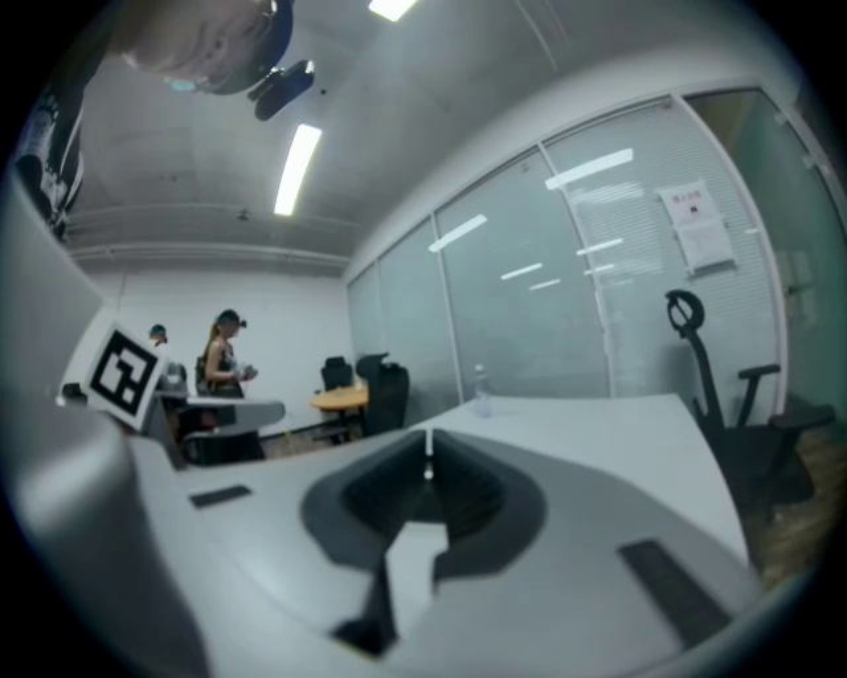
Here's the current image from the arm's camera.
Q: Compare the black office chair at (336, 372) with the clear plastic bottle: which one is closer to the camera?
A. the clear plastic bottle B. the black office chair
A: A
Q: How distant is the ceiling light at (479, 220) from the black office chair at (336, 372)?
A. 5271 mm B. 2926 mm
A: B
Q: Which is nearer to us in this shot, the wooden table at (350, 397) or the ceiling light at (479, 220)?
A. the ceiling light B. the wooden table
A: A
